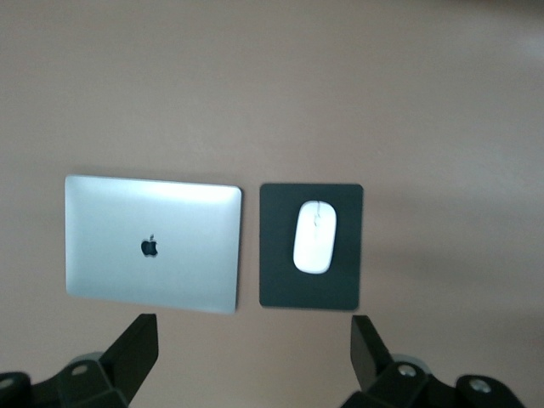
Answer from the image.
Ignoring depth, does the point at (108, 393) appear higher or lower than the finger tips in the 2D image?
The point at (108, 393) is lower in the 2D image.

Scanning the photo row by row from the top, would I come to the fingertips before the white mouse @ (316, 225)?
No.

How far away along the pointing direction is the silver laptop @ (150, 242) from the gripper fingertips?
About 38.5 centimeters.

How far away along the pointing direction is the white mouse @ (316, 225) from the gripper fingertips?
About 34.9 centimeters.

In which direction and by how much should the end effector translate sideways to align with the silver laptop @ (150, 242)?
Looks like 19.9 centimeters left.

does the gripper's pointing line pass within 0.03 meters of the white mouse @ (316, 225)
No

